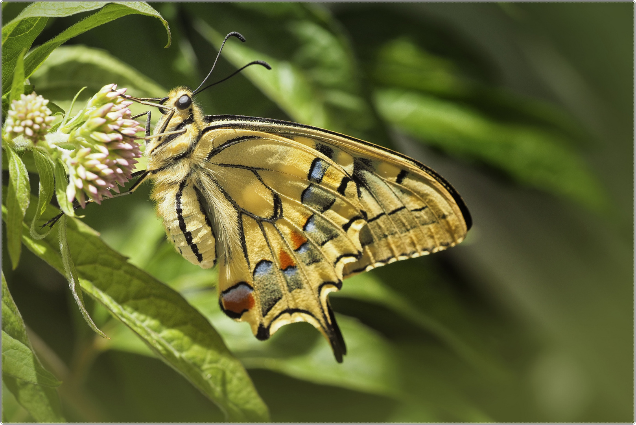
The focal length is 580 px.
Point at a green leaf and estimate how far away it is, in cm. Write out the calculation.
Location: (493, 144)
Opposite edges: (377, 96), (602, 189)
Apparent size = sqrt((602 - 377)**2 + (189 - 96)**2) = 243 px
True size ~ 5.2 cm
Depth = focal length * true size / apparent size = 580 * 5.2 / 243 = 12.4 cm
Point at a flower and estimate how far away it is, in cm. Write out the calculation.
Location: (102, 146)
Opposite edges: (83, 207), (116, 85)
Apparent size = sqrt((116 - 83)**2 + (207 - 85)**2) = 126 px
True size ~ 1.5 cm
Depth = focal length * true size / apparent size = 580 * 1.5 / 126 = 6.9 cm
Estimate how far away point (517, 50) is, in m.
0.147
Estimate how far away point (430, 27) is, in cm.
13.0
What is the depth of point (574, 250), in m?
0.171
